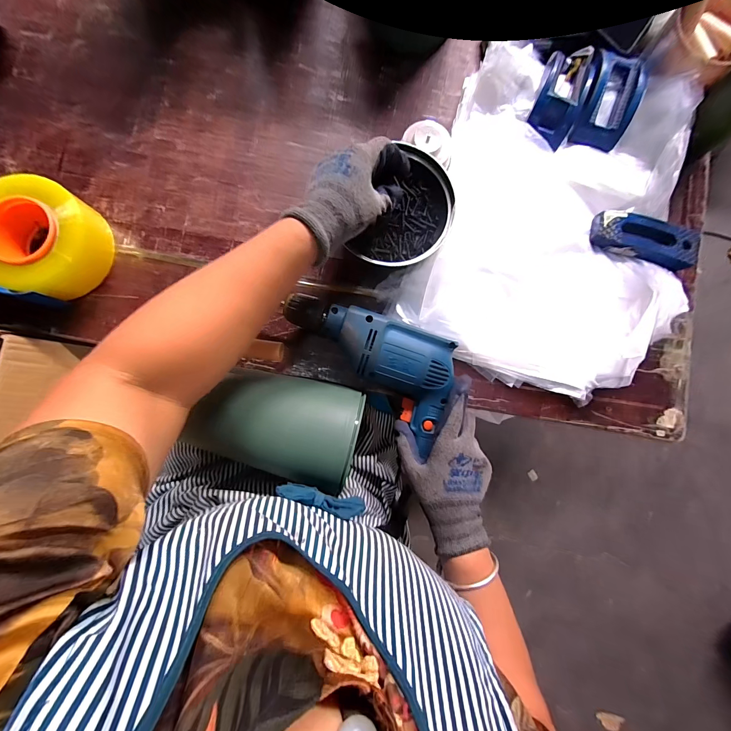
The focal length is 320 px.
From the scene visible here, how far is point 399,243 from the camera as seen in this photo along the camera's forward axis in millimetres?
400

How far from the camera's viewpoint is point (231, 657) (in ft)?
0.461

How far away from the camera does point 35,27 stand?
0.441m

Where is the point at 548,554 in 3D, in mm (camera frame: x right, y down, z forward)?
(642, 664, 1108)

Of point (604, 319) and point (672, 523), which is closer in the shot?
point (604, 319)

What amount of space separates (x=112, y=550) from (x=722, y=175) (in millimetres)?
2516

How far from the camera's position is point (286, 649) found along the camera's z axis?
15.0cm

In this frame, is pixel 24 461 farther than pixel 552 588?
No

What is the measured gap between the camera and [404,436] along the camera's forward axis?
1.260 ft

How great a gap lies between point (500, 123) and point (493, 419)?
520 mm

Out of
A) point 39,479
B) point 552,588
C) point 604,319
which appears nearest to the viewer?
point 39,479

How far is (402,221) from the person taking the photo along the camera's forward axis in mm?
402

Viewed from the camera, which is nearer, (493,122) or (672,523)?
(493,122)

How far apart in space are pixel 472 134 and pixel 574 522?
1247mm

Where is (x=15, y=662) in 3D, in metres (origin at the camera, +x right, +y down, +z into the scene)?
(-0.135, 0.115, 0.122)

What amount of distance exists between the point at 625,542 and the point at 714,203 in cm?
165.5

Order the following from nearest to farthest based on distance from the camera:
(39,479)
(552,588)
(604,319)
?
(39,479) → (604,319) → (552,588)

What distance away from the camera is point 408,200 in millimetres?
404

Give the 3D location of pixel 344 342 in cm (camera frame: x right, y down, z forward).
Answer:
(-2.5, -2.6, 36.2)

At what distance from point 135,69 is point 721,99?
771 millimetres

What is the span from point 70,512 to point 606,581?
1.517m

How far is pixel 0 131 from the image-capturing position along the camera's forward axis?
42.9 cm

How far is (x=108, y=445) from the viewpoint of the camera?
0.195m
